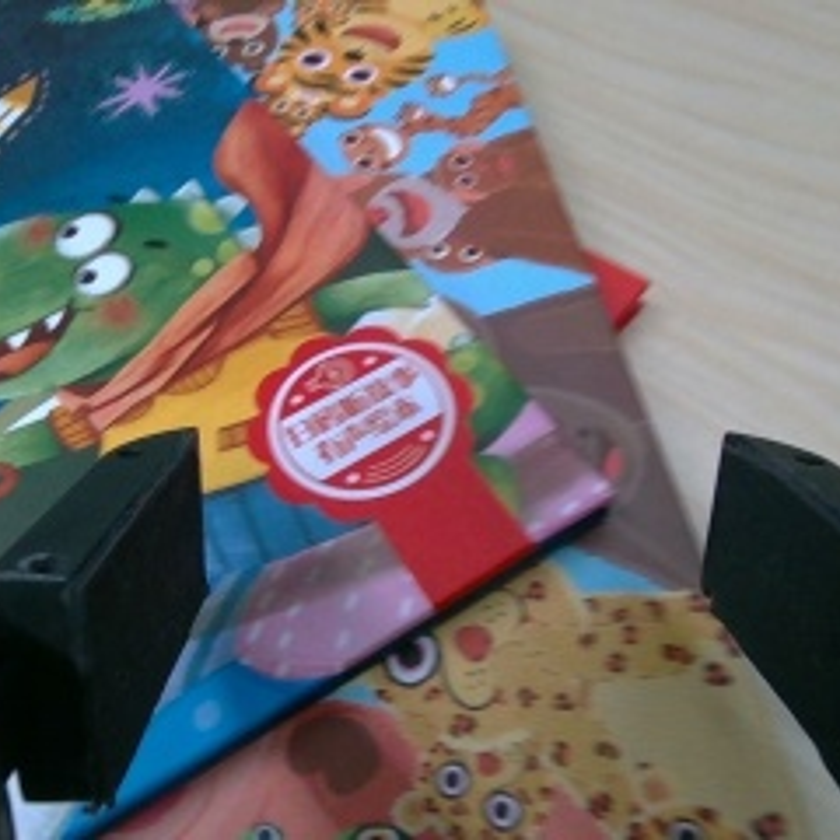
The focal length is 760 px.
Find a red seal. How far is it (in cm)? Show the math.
Pixel: (362, 446)
Endpoints: (323, 509), (466, 414)
Size in pixels = √((466 − 323)² + (509 − 414)²) = 172 px
Physical size ≈ 2.9 cm
Distance = focal length × physical size / size in pixels = 760 × 2.9 / 172 = 12.8 cm
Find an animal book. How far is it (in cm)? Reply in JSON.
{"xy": [8, 257], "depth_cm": 15.6}
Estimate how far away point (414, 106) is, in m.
0.184
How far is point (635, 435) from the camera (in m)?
0.129
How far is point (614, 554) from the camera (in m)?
0.118
